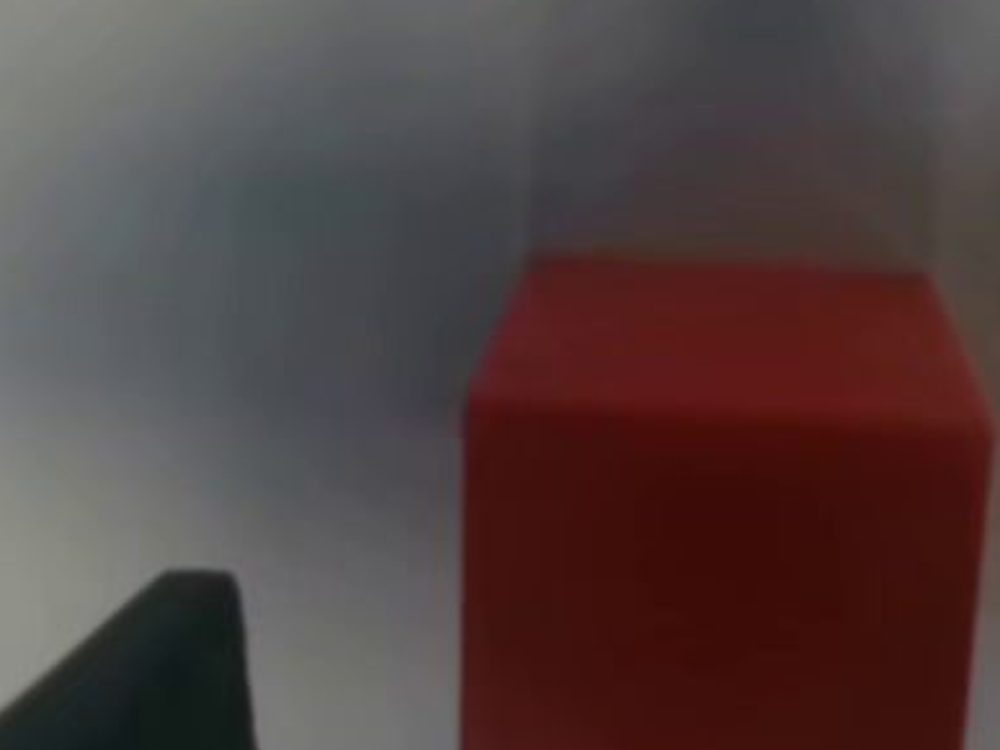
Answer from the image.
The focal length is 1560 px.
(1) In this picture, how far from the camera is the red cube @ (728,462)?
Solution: 11.8 centimetres
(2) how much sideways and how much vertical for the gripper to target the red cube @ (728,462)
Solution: Right by 0.3 centimetres, then up by 1.4 centimetres
